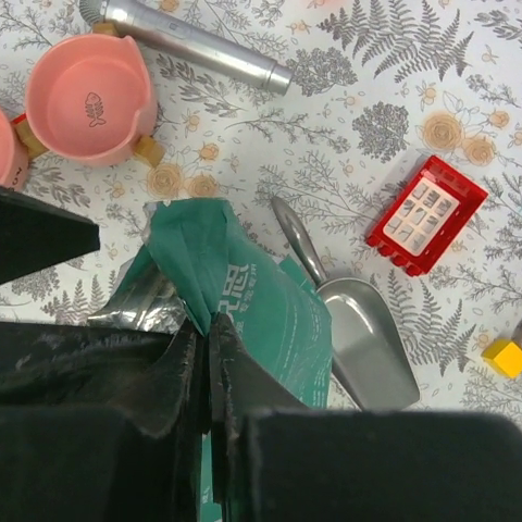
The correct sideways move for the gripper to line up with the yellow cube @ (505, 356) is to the right.
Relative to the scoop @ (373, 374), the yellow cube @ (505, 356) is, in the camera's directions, 11.2 cm to the right, 2.4 cm up and 3.2 cm back.
